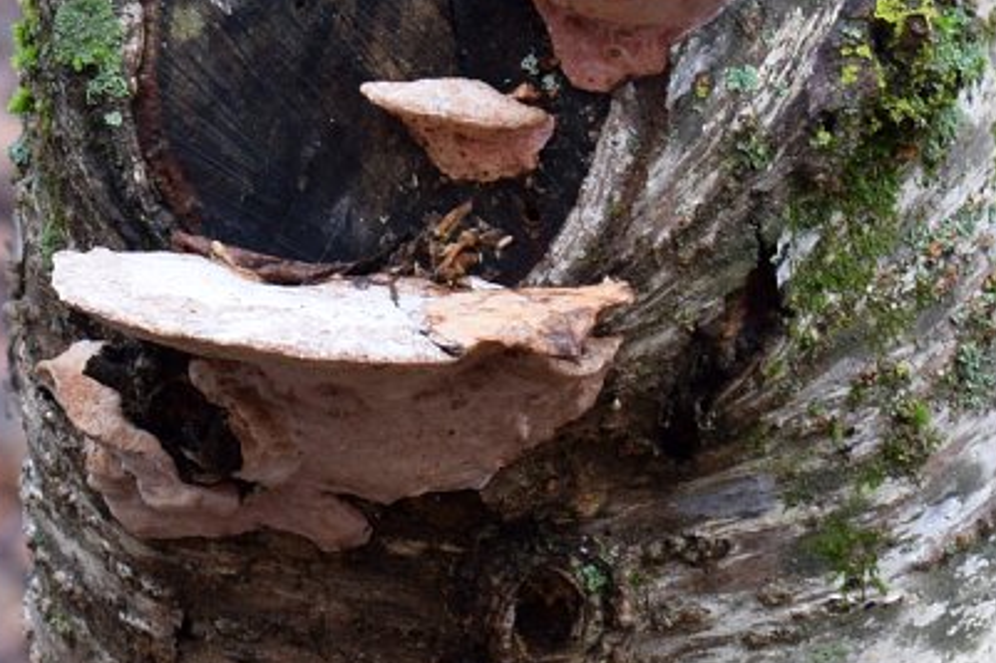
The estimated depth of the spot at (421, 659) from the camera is 0.63 meters.
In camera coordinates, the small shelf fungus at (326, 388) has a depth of 0.57 meters.
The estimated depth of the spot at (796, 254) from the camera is 0.62 meters.
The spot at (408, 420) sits 0.58 meters from the camera.
